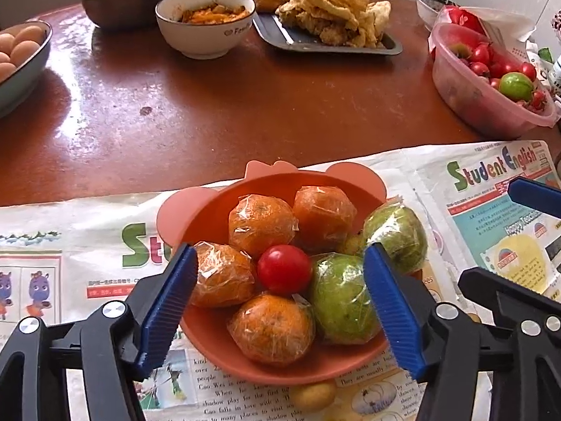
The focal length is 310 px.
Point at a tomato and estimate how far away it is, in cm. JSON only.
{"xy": [285, 268], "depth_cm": 16.0}
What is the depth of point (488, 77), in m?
0.347
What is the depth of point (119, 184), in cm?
22.1
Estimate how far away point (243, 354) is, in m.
0.147
